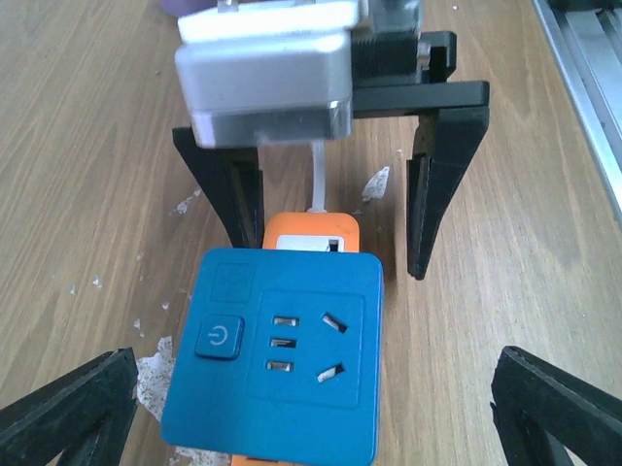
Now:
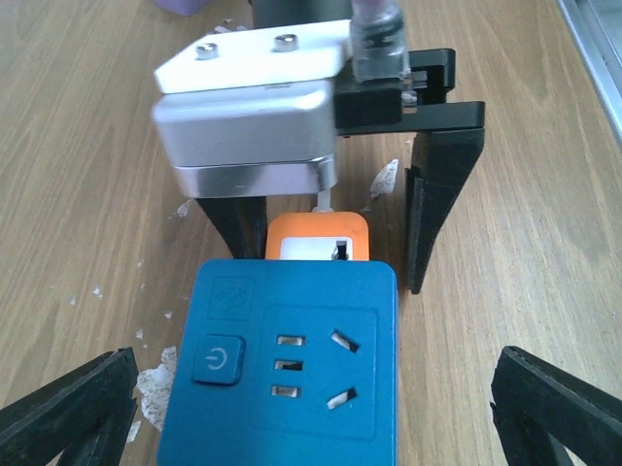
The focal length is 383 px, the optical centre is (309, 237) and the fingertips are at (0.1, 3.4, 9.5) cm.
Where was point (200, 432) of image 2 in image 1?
[201, 401]
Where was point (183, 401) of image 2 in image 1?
[186, 373]
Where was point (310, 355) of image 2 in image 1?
[303, 335]
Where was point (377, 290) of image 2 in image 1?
[365, 278]
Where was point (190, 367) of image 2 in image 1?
[193, 342]
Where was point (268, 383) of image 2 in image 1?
[264, 359]
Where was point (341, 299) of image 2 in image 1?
[333, 285]
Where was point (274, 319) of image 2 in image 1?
[271, 302]
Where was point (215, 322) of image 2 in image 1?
[217, 304]
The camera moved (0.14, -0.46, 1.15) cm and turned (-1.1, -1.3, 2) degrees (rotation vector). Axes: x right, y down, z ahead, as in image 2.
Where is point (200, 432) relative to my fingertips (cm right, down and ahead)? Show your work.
Same point in image 1: (201, 401)
Lens distortion: small
Without the rotation = (201, 401) rotated by (1.1, 1.3, -2) degrees = (217, 395)
Shift in y = 395 - 432 = -37 px
Pixels from centre = 395 - 237 = 158 px
Depth = (focal length · move down - pixels from centre · move ahead) / shift = (383 · (-0.46) - 158 · 1.15) / (-37) = (-176.18 - 181.7) / (-37) = -357.88 / (-37) = 9.7 cm
Right of the camera = (x - centre x) · depth / focal length = (200 - 309) · 9.7 / 383 = -2.8 cm
Down from the camera = (y - centre y) · depth / focal length = (432 - 237) · 9.7 / 383 = 4.9 cm
Offset = (right, down, depth) - fingertips = (-2.8, 4.9, 9.7) - (0.1, 3.4, 9.5) = (-2.9, 1.5, 0.2) cm
Between the fingers? maybe
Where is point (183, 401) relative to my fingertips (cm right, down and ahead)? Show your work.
Same point in image 1: (186, 373)
Lens distortion: small
Without the rotation = (186, 373) rotated by (1.1, 1.3, -2) degrees = (201, 368)
Shift in y = 368 - 401 = -33 px
Pixels from centre = 368 - 237 = 131 px
Depth = (focal length · move down - pixels from centre · move ahead) / shift = (383 · (-0.46) - 131 · 1.15) / (-33) = (-176.18 - 150.65) / (-33) = -326.83 / (-33) = 9.9 cm
Right of the camera = (x - centre x) · depth / focal length = (183 - 309) · 9.9 / 383 = -3.3 cm
Down from the camera = (y - centre y) · depth / focal length = (401 - 237) · 9.9 / 383 = 4.2 cm
Offset = (right, down, depth) - fingertips = (-3.3, 4.2, 9.9) - (0.1, 3.4, 9.5) = (-3.4, 0.8, 0.4) cm
Between the fingers? maybe
